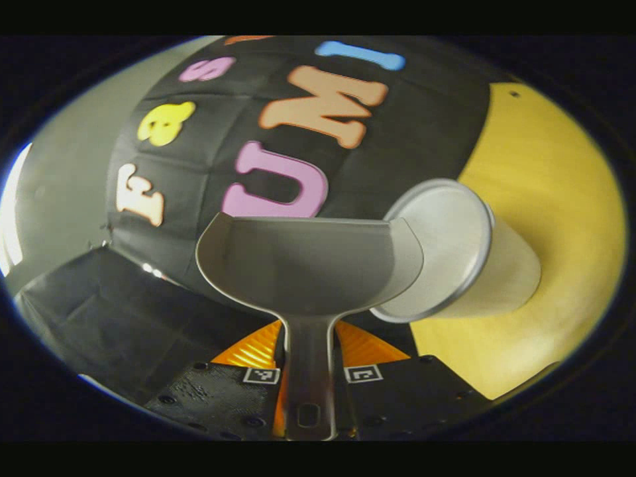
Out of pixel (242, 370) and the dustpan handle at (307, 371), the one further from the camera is the dustpan handle at (307, 371).
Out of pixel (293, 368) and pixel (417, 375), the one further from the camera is pixel (293, 368).
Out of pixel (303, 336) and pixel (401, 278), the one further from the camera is pixel (401, 278).
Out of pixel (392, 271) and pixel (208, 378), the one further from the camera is pixel (392, 271).
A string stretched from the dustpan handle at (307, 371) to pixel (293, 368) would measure 0.7 cm.
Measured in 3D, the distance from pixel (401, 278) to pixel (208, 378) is 13.4 cm.
